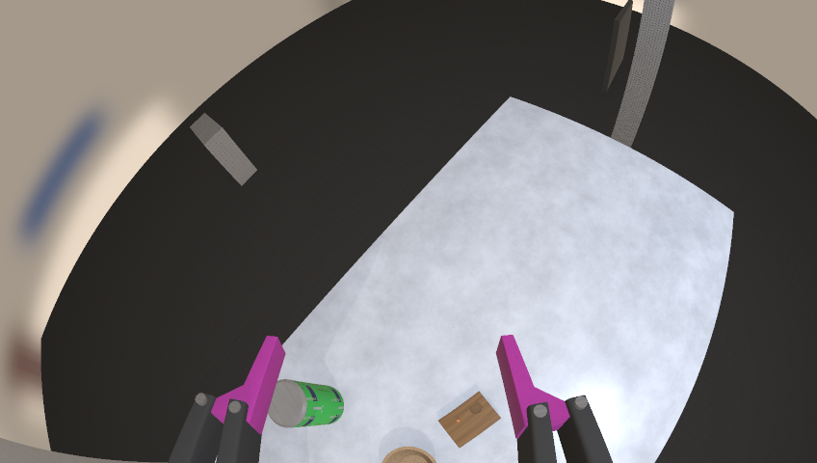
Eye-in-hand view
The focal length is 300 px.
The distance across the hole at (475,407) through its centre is 18 mm.
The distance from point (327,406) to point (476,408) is 210 mm.
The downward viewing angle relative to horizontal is 57 degrees.
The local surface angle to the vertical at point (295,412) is 89 degrees.
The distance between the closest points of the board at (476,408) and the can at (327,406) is 149 mm.
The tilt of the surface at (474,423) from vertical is 90 degrees.
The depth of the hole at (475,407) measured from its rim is 9 mm.
